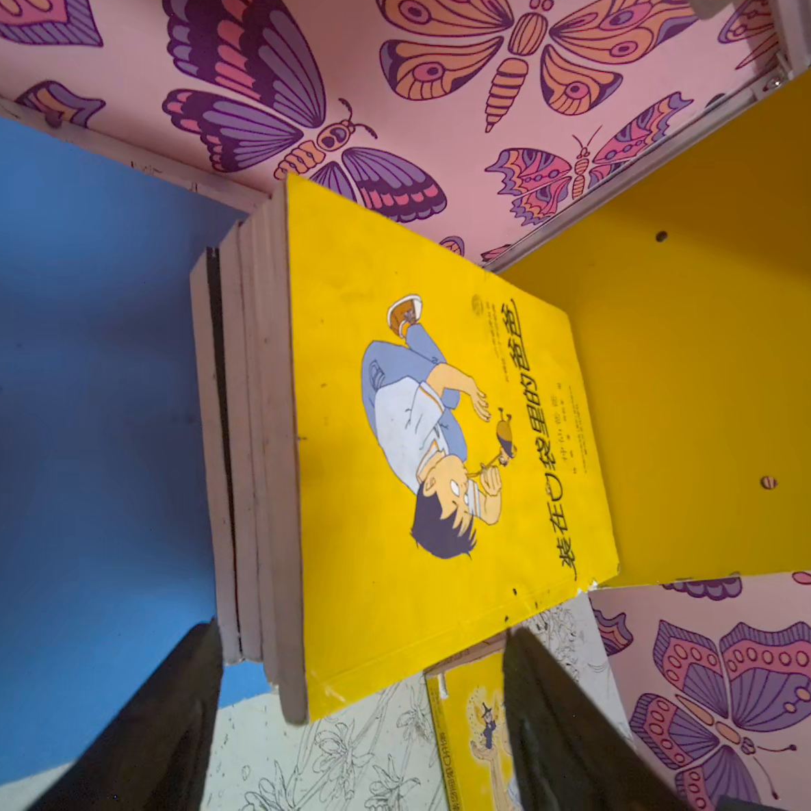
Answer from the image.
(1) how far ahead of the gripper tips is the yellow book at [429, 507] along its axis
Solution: 0.067 m
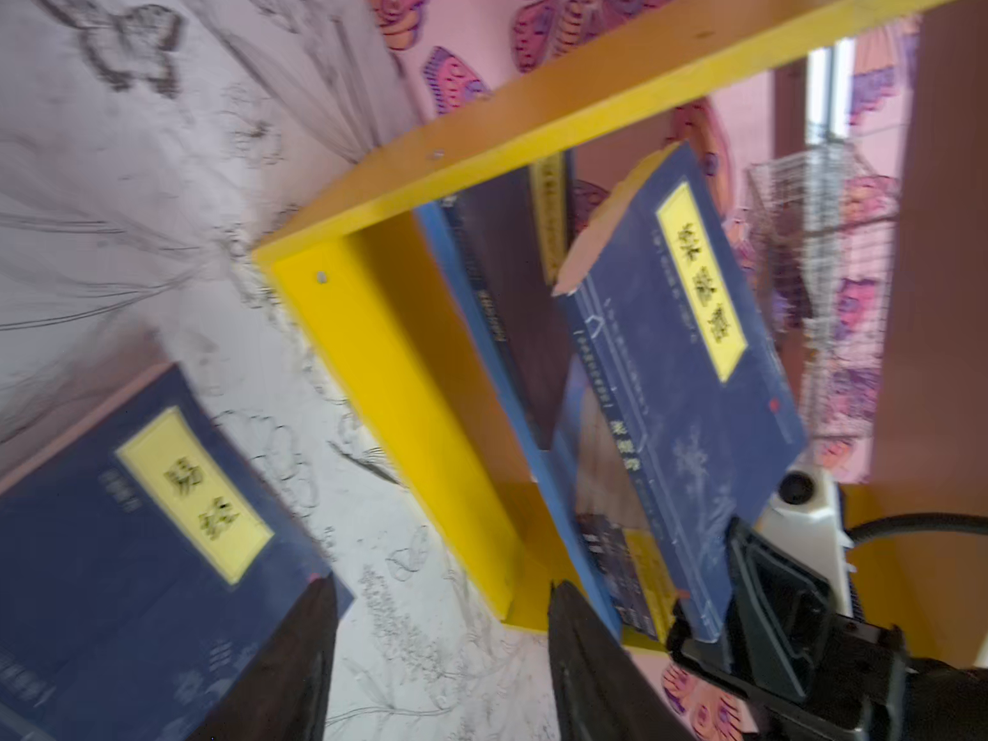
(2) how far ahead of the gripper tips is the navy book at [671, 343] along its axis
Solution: 0.111 m
